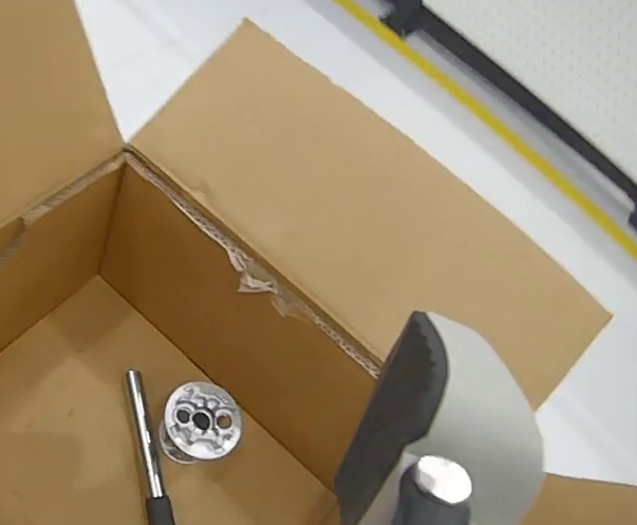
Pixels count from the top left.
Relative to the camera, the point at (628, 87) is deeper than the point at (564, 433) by 1.6 ft.
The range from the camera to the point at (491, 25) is 6.7 ft.
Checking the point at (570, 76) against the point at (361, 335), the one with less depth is the point at (361, 335).
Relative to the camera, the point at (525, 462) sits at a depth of 0.3 ft.
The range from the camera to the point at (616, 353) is 5.7 ft.
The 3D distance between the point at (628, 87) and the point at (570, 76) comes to 0.6 ft.
